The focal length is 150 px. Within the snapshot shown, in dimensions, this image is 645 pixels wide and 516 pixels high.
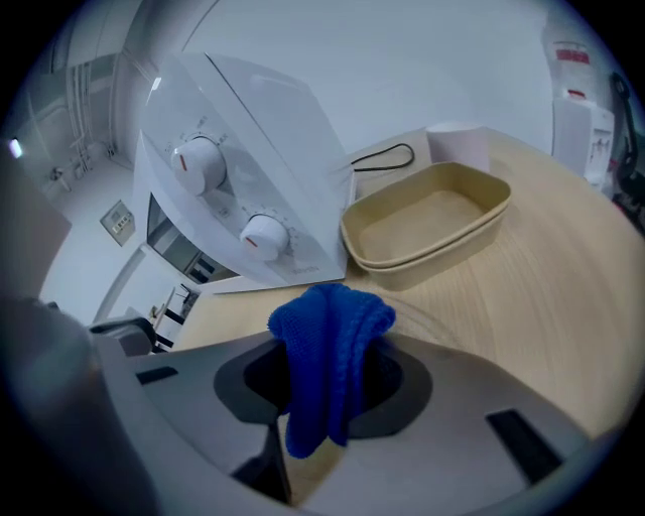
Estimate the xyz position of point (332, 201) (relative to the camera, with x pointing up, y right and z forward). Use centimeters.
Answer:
(6.1, 0.7, 17.0)

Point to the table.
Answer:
(574, 302)

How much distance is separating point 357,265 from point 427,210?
11.4 cm

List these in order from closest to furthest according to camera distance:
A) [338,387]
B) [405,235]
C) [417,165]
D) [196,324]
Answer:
1. [338,387]
2. [405,235]
3. [417,165]
4. [196,324]

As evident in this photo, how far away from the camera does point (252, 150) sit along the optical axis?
7.9 centimetres

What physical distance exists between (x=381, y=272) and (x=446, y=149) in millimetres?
176

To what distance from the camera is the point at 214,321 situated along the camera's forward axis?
10.96 inches

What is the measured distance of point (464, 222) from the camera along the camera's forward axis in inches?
5.16

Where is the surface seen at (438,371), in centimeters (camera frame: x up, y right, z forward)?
(-5.0, 4.8, 4.6)

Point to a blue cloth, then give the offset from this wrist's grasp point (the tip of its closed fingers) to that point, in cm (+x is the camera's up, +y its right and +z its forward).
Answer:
[333,343], offset (0.3, 1.1, -2.9)

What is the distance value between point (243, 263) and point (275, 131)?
12.6 centimetres

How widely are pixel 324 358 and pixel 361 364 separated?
0.81 inches

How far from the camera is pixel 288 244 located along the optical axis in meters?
0.135

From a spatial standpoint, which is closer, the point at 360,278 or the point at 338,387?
the point at 338,387

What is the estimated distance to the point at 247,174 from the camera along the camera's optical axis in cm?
8.9

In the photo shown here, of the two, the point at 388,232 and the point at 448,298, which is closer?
the point at 448,298

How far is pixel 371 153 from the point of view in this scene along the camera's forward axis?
1.624 ft

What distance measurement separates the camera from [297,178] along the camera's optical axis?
11.7cm

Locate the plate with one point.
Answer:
(428, 224)

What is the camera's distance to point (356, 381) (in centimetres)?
6.7
